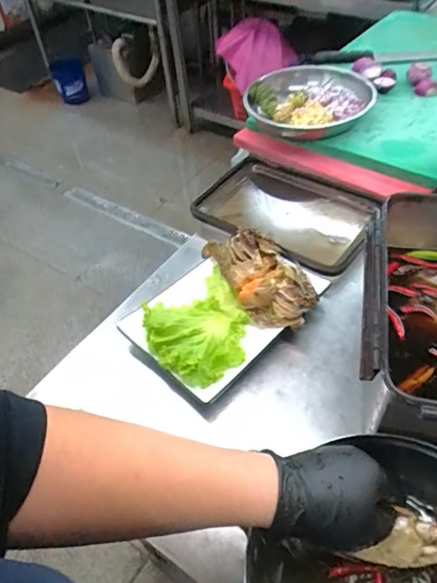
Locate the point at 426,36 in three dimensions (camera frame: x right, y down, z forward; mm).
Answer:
(544, -666, 1194)

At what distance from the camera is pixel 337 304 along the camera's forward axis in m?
0.664

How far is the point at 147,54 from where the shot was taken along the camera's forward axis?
247.1 centimetres

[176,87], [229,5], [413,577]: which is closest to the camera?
[413,577]

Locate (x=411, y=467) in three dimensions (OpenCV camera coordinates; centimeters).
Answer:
(19.9, 18.2, 47.2)

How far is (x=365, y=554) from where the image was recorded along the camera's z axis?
40.3cm

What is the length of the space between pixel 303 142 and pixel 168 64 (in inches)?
70.06

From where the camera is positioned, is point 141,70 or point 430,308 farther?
point 141,70

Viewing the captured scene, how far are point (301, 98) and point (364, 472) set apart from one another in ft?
2.442

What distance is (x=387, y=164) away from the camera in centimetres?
78.9

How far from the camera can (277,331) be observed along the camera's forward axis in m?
0.601

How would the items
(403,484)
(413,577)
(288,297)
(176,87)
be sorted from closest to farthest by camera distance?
(413,577)
(403,484)
(288,297)
(176,87)

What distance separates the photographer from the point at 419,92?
93.4cm

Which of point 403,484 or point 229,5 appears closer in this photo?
point 403,484

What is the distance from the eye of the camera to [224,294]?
2.097 feet

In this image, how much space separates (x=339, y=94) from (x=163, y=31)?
165.9 cm

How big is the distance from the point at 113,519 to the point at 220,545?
19.4 centimetres

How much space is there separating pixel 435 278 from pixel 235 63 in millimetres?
1860

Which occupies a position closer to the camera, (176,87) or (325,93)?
(325,93)

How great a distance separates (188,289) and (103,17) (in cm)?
223.5

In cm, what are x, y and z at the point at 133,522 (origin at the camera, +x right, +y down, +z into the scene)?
(-6.0, 16.3, 32.4)

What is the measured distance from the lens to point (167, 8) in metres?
2.086

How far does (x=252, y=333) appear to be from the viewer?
1.968 ft
